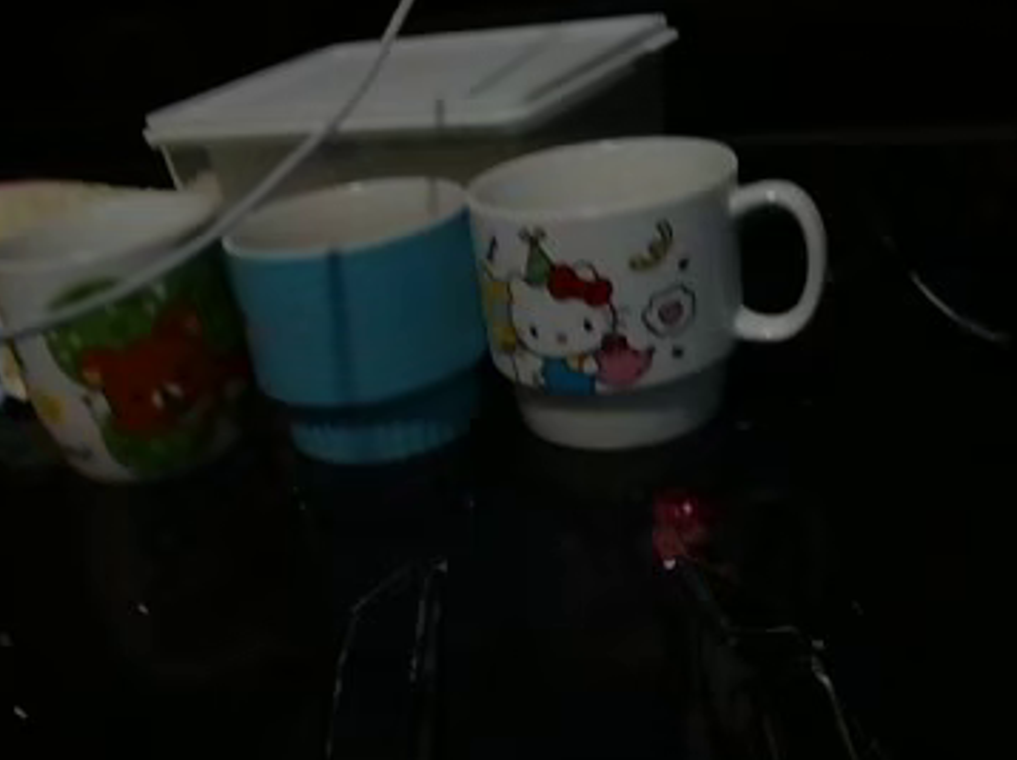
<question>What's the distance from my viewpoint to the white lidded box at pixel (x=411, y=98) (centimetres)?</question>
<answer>42.0 centimetres.</answer>
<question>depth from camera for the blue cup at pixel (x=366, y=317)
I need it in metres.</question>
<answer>0.363 metres.</answer>
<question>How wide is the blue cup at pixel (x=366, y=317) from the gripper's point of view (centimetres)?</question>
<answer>7.8 centimetres.</answer>
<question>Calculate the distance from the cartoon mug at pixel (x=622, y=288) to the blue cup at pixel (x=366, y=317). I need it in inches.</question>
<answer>3.3 inches.</answer>
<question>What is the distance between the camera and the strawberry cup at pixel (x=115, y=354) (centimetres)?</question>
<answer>38.3 centimetres.</answer>
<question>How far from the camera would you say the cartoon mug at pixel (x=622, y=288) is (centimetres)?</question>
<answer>33.6 centimetres.</answer>
